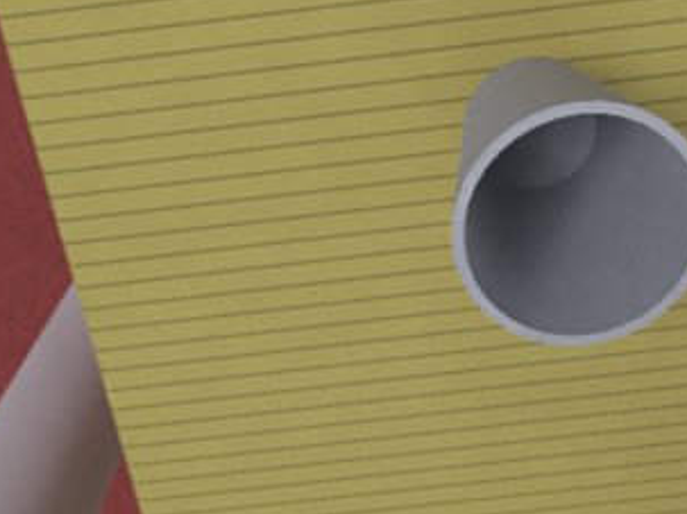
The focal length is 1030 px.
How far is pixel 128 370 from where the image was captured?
1.298 ft

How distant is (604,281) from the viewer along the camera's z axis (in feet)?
0.976

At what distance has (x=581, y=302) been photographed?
0.293m

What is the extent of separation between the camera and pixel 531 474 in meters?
0.410

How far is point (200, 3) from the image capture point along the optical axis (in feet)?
1.119

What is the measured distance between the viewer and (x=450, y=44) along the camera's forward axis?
0.343m

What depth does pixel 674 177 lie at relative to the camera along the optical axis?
27.9 cm

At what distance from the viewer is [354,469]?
0.411m
